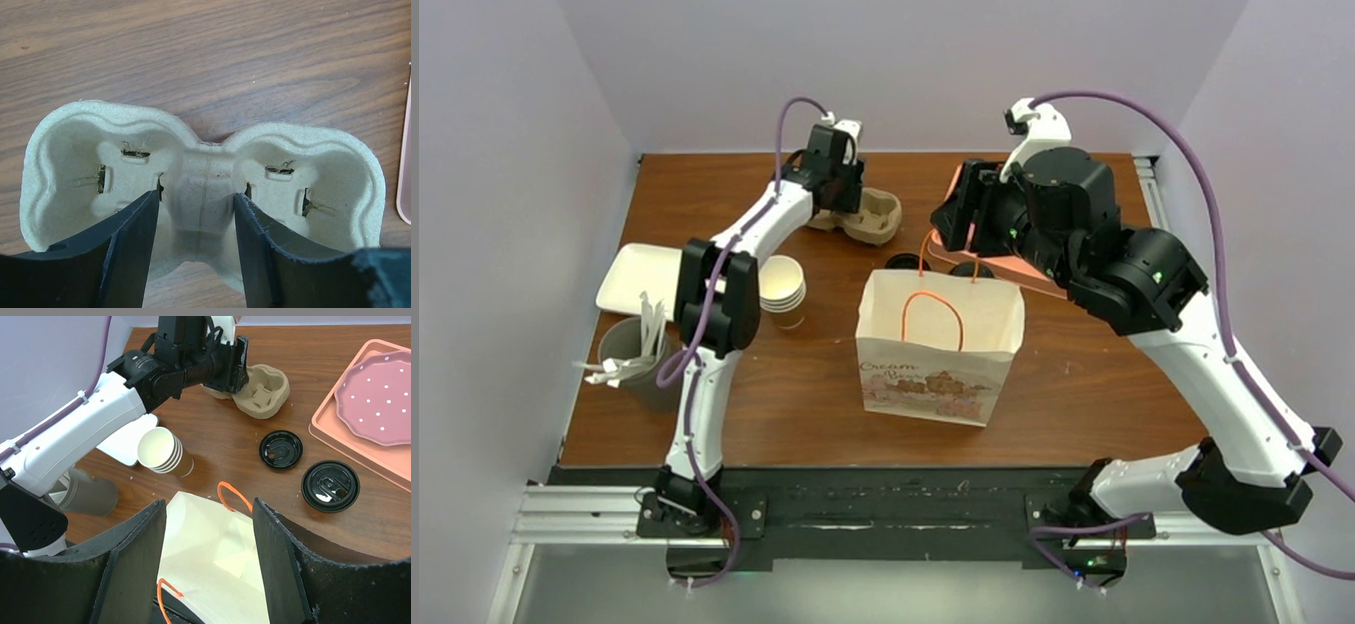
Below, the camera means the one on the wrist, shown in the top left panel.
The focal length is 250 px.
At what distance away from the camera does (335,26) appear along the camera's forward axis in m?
0.217

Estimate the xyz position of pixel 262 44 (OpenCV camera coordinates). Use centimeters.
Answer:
(4.6, -9.7, 21.6)

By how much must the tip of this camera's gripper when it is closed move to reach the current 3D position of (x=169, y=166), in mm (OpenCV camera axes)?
(-20, -17, 24)

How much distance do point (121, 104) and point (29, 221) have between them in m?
0.085

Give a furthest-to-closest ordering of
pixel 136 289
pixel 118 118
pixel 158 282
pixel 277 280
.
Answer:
pixel 158 282 → pixel 118 118 → pixel 136 289 → pixel 277 280

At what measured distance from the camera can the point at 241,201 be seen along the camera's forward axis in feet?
0.418

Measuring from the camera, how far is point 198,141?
0.143 m

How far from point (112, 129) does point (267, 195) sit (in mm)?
115

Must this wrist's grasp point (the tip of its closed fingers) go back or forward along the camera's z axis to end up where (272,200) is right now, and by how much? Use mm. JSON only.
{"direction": "forward", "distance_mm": 35}

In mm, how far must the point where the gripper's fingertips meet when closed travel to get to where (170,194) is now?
17

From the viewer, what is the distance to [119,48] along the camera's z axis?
0.697 ft

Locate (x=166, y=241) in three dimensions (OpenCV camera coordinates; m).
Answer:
(-0.027, 0.052, 0.152)

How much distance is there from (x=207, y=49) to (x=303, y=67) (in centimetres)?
8.5

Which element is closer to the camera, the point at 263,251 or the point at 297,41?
the point at 263,251

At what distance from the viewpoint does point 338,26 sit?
21.7cm

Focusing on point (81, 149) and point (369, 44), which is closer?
point (81, 149)

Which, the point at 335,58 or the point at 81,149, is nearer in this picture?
the point at 81,149

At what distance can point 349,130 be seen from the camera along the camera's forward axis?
0.218m

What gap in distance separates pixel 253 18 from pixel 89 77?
0.150 m

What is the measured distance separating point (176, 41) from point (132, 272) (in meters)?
0.186

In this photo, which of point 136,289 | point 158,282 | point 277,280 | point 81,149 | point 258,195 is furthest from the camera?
point 158,282

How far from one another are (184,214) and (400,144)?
204 millimetres

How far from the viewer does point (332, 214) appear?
166 millimetres

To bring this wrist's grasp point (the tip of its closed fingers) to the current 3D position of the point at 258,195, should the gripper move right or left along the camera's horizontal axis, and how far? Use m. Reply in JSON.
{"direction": "right", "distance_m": 0.044}

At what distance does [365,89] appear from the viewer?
218 mm

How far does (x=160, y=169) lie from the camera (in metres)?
0.180

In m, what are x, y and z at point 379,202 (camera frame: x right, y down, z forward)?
(0.100, 0.027, 0.145)
